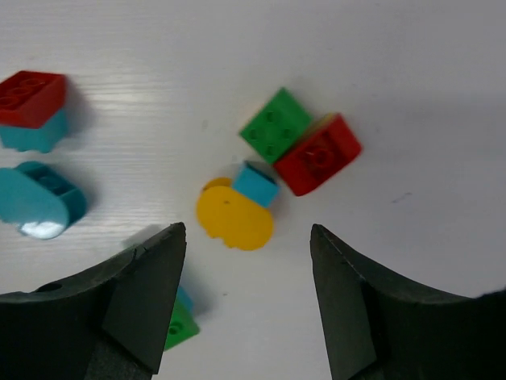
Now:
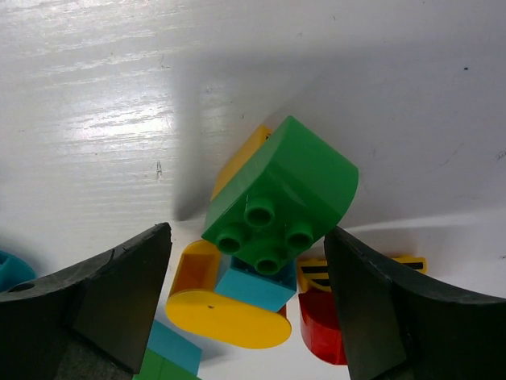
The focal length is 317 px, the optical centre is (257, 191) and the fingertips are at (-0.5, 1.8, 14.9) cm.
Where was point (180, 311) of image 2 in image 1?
[206, 206]
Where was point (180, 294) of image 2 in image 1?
[209, 191]
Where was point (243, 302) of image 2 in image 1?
[248, 198]
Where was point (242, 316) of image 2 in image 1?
[244, 212]
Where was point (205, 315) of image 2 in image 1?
[221, 210]
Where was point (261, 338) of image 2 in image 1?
[253, 237]
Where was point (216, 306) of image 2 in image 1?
[229, 202]
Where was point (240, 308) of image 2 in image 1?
[245, 204]
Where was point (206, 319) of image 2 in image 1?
[220, 216]
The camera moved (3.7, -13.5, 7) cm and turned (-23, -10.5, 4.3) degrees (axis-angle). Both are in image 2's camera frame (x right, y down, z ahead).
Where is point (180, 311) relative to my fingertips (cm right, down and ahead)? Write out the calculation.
Same point in image 1: (206, 206)
Lens distortion: small
Corrected for the turn = (206, 206) rotated by (23, 10.5, -4.3) degrees = (260, 76)
Shift in y = 76 - 311 = -235 px
Pixels from centre = 76 - 191 = -115 px
Depth = (focal length * move down - pixels from centre * move ahead) / shift = (317 * (-13.5) - (-115) * 7) / (-235) = (-4279.5 - (-805)) / (-235) = -3474.5 / (-235) = 14.8 cm
Right of the camera = (x - centre x) * depth / focal length = (180 - 257) * 14.8 / 317 = -3.6 cm
Down from the camera = (y - centre y) * depth / focal length = (311 - 191) * 14.8 / 317 = 5.6 cm
Offset = (right, down, depth) - fingertips = (-3.6, 5.6, 14.8) - (-0.5, 1.8, 14.9) = (-3.1, 3.8, -0.1) cm
Between the fingers? no
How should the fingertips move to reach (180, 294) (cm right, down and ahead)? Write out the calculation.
Same point in image 1: (209, 191)
Lens distortion: small
Corrected for the turn = (209, 191) rotated by (23, 10.5, -4.3) degrees = (262, 59)
Shift in y = 59 - 294 = -235 px
Pixels from centre = 59 - 191 = -132 px
Depth = (focal length * move down - pixels from centre * move ahead) / shift = (317 * (-13.5) - (-132) * 7) / (-235) = (-4279.5 - (-924)) / (-235) = -3355.5 / (-235) = 14.3 cm
Right of the camera = (x - centre x) * depth / focal length = (180 - 257) * 14.3 / 317 = -3.5 cm
Down from the camera = (y - centre y) * depth / focal length = (294 - 191) * 14.3 / 317 = 4.6 cm
Offset = (right, down, depth) - fingertips = (-3.5, 4.6, 14.3) - (-0.5, 1.8, 14.9) = (-3.0, 2.8, -0.6) cm
Between the fingers? maybe
